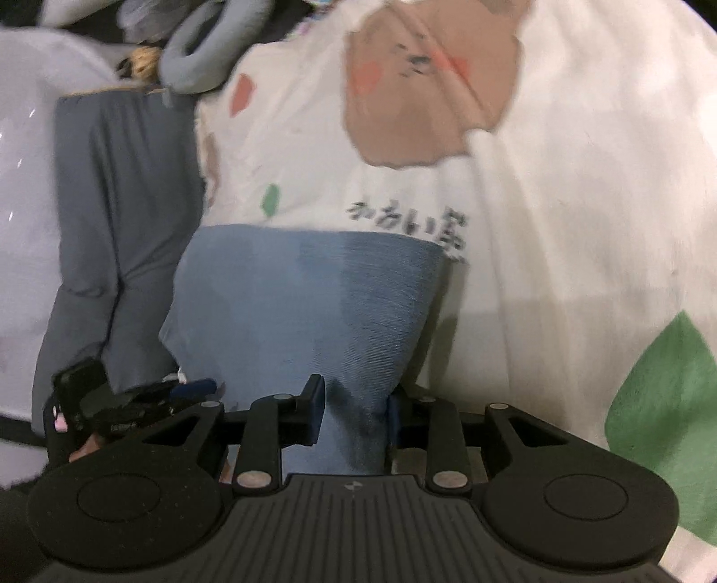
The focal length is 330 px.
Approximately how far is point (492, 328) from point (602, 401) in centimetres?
4.7

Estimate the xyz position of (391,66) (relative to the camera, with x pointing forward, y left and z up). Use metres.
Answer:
(0.175, -0.022, 0.154)

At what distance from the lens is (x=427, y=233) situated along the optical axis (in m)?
0.139

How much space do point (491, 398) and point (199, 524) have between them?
98 millimetres

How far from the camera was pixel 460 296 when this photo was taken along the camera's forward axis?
0.122m

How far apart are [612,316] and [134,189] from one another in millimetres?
776

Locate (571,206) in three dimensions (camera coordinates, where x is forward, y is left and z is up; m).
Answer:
(0.087, -0.068, 0.031)

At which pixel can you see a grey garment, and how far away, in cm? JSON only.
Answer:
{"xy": [111, 232], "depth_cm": 57.9}

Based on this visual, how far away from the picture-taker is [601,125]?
2.99 inches

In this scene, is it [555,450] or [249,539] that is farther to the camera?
[555,450]

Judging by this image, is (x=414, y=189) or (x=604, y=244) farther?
(x=414, y=189)

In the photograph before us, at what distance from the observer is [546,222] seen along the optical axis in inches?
3.73

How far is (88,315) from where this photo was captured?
2.029 ft

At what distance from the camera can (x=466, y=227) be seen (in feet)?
0.403

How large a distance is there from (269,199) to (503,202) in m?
0.257

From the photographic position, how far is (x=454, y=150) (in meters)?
0.130

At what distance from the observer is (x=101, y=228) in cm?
56.3
